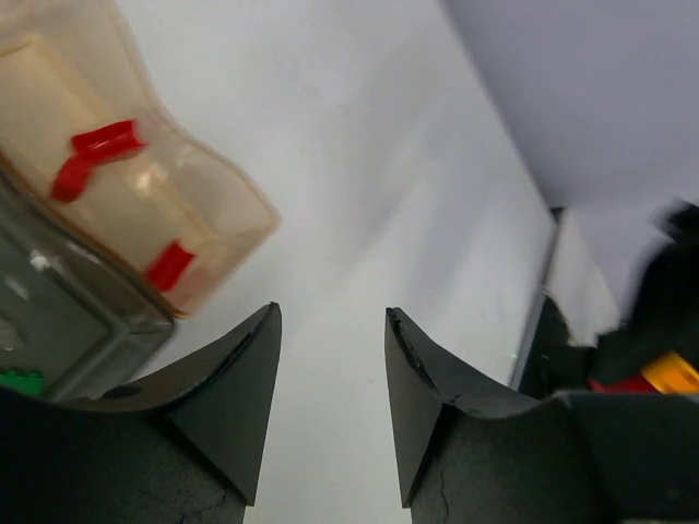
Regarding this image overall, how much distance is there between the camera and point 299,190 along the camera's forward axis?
1.191 feet

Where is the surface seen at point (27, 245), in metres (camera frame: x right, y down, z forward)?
(-0.170, -0.010, 0.224)

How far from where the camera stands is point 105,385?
0.236 metres

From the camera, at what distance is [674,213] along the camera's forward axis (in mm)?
215

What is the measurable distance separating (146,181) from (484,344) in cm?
41.6

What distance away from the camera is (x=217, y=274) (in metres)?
0.299

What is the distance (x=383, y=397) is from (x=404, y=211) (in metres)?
0.194

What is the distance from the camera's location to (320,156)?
38.7 centimetres

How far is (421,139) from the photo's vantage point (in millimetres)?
504

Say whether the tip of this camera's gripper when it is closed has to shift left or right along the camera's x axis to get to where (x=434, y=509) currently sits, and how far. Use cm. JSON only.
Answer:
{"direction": "right", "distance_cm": 2.1}

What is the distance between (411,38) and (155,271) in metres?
0.441

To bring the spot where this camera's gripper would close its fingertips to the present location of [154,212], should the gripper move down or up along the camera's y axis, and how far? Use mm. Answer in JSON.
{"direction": "up", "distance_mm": 52}

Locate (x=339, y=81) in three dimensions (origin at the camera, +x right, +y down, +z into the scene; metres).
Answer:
(-0.009, -0.182, 0.421)

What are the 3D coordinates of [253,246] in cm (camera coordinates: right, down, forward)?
(-7.1, -1.4, 32.3)

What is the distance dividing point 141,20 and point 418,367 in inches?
12.52

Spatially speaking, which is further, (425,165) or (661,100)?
(661,100)

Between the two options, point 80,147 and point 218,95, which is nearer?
point 80,147

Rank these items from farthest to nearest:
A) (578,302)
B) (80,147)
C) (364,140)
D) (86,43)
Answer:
(578,302)
(364,140)
(86,43)
(80,147)

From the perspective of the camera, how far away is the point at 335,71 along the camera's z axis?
421mm

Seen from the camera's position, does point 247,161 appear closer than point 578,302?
Yes

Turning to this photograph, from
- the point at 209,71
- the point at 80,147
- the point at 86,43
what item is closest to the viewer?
the point at 80,147

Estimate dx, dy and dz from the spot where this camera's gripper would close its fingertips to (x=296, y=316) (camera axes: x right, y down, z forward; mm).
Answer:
(-35, 23, 190)

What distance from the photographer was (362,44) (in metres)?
0.458

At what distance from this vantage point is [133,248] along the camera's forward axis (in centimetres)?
26.2

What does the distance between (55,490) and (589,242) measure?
33.27 inches

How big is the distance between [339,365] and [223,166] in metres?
0.184

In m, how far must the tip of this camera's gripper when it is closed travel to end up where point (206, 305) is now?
0.167
